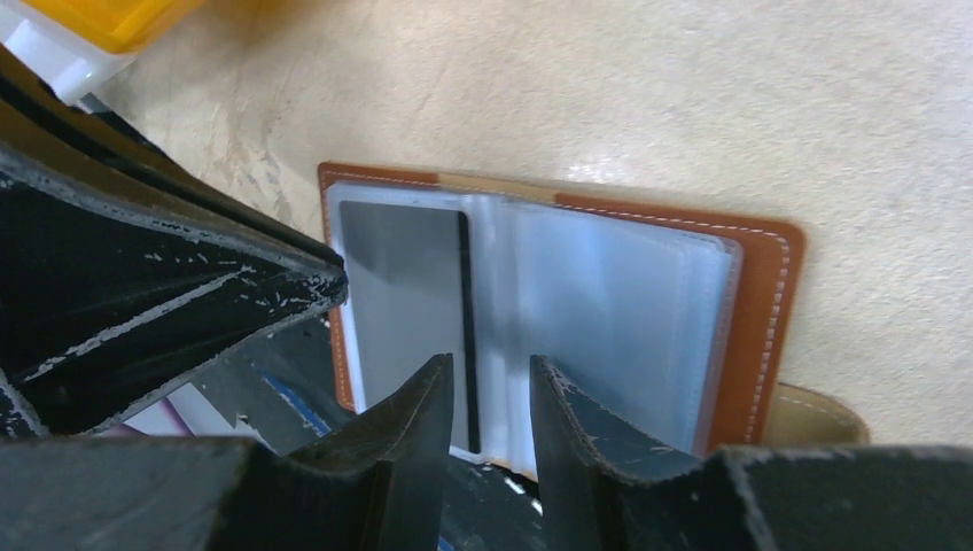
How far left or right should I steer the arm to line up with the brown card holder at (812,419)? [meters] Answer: Right 0.077 meters
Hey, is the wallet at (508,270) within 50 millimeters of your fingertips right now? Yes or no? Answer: Yes
